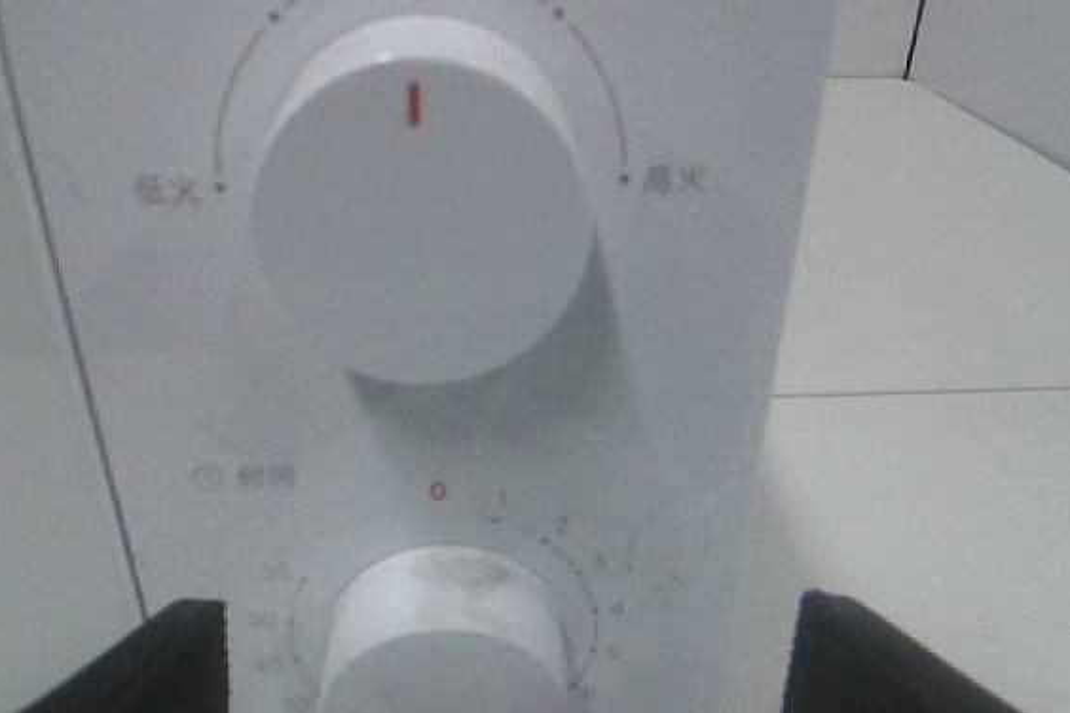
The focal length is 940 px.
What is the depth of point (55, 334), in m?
0.12
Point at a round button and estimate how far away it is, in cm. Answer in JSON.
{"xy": [420, 217], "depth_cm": 10.2}
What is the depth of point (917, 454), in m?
0.40
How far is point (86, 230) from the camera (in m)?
0.12
